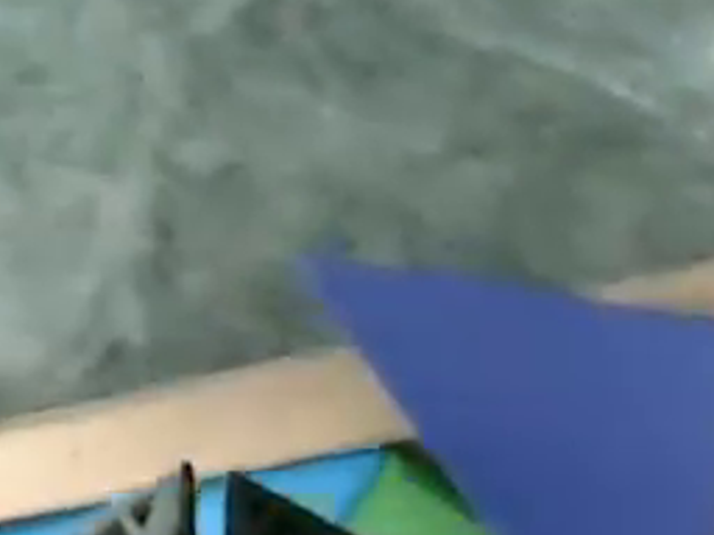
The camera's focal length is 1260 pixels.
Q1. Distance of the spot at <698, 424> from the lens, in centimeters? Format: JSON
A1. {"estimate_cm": 13.3}

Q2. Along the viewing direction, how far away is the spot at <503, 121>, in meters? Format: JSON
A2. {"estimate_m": 0.146}

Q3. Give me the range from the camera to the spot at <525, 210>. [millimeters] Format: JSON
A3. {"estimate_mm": 147}

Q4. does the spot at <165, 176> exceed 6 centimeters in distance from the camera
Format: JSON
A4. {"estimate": true}

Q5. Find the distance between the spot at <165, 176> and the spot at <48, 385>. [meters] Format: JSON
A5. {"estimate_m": 0.029}

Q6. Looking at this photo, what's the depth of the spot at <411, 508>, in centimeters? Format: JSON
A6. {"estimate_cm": 14.3}

